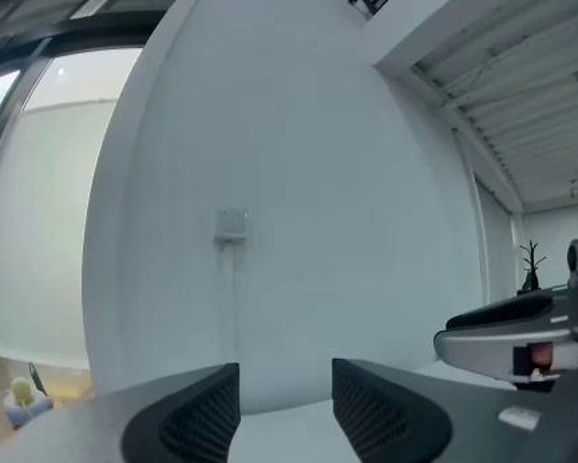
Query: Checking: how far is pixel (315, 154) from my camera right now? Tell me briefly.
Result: The depth at pixel (315, 154) is 69.2 cm.
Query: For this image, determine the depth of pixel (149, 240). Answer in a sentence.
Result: The distance between the camera and pixel (149, 240) comes out to 42.8 cm.
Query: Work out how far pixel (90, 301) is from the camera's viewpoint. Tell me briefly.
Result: Pixel (90, 301) appears at a camera distance of 31.8 cm.
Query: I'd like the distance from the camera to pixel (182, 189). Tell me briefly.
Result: The depth at pixel (182, 189) is 48.8 cm.
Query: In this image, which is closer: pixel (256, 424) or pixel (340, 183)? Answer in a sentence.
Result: The nearer to the camera, of pixel (256, 424) and pixel (340, 183), is pixel (256, 424).
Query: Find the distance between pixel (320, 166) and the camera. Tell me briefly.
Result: The camera is separated from pixel (320, 166) by 69.0 cm.
